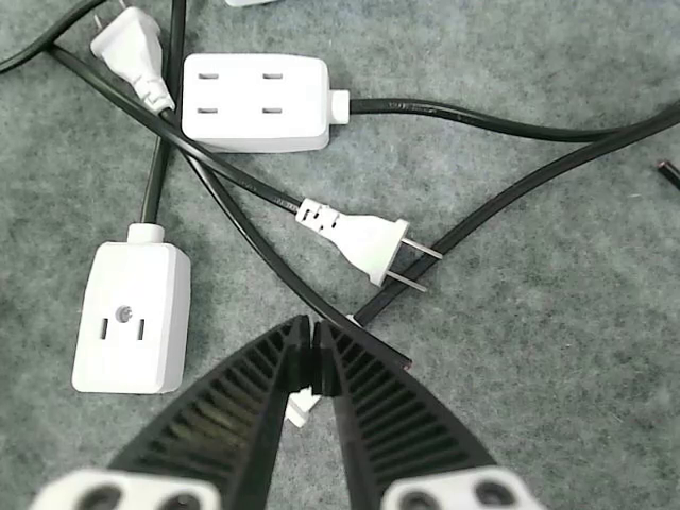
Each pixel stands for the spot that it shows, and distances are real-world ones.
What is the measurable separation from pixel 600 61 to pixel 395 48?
77mm

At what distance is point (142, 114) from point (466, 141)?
11.7 centimetres

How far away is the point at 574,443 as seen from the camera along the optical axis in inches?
6.52

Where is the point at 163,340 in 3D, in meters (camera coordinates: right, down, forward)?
(-0.060, 0.027, 0.155)

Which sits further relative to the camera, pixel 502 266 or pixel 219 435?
pixel 502 266

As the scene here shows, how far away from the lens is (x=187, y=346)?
6.90 inches

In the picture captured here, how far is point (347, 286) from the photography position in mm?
174

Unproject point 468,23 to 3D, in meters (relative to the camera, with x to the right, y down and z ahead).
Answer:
(0.045, -0.088, 0.183)

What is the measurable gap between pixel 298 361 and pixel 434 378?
2.78 inches

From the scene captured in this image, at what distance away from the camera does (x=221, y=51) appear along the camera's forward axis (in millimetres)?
186

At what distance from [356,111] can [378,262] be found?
58 mm

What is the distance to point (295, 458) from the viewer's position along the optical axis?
16.9cm

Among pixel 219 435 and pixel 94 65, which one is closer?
pixel 219 435

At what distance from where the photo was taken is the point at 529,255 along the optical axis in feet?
0.57

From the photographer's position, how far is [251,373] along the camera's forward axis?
0.11 m

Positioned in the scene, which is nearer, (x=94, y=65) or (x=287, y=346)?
(x=287, y=346)

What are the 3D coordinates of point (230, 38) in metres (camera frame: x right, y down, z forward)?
(-0.046, -0.084, 0.186)

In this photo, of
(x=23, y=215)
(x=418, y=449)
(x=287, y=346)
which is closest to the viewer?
(x=418, y=449)

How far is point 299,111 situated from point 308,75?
0.041 feet

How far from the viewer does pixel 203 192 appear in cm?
18.0

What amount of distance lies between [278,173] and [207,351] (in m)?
0.07

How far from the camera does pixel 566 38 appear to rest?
18.1 cm

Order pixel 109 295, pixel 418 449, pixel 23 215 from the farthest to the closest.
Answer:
pixel 23 215 > pixel 109 295 > pixel 418 449
